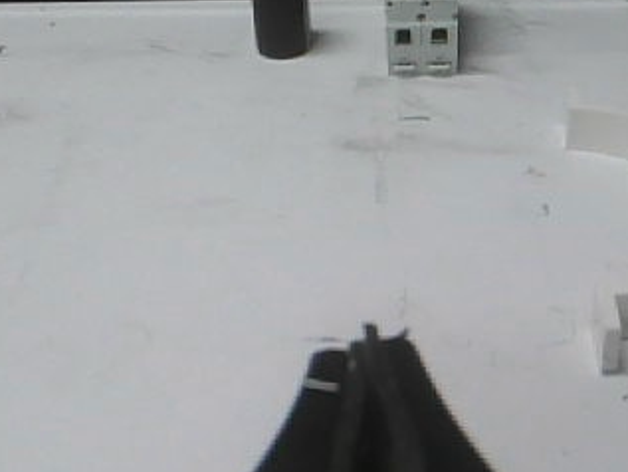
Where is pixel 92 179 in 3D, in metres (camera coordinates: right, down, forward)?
(-0.098, -0.025, 0.434)

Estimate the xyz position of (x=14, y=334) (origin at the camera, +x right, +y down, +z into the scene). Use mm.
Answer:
(-107, 34, 359)

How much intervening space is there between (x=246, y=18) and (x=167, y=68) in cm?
6.7

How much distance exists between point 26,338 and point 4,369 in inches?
0.59

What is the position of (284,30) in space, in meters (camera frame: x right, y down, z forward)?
(-0.016, -0.106, 0.501)

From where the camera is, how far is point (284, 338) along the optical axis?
347 mm

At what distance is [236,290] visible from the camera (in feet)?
1.211

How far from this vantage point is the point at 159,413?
32.5 centimetres

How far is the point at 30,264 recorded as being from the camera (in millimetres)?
390

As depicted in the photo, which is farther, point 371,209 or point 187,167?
point 187,167

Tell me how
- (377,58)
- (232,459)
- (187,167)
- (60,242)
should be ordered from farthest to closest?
(377,58) > (187,167) > (60,242) > (232,459)

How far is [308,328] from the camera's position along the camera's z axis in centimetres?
35.0

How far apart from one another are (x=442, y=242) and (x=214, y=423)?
0.385 ft

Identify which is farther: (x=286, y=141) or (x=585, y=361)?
(x=286, y=141)

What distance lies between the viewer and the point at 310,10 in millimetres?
554

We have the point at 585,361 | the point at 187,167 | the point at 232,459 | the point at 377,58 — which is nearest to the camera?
the point at 232,459

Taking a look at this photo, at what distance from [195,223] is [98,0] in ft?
0.780

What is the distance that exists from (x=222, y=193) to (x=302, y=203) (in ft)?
0.117

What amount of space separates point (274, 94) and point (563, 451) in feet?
0.808

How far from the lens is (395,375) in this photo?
0.104m

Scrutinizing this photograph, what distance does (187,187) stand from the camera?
0.425 metres

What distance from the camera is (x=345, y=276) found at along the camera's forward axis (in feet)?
1.216

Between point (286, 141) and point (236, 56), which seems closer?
point (286, 141)
